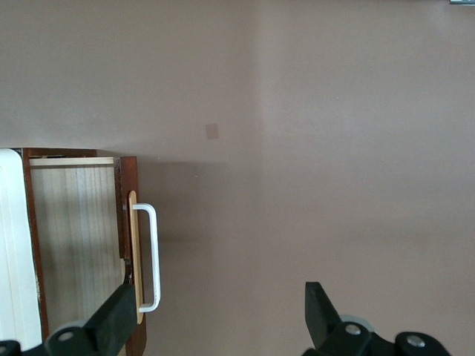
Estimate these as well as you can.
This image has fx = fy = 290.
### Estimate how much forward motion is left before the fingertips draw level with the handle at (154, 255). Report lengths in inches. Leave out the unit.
10.3

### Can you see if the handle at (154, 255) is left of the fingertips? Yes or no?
Yes

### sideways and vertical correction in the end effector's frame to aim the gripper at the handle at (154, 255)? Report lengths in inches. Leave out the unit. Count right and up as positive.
-4.6, -4.1

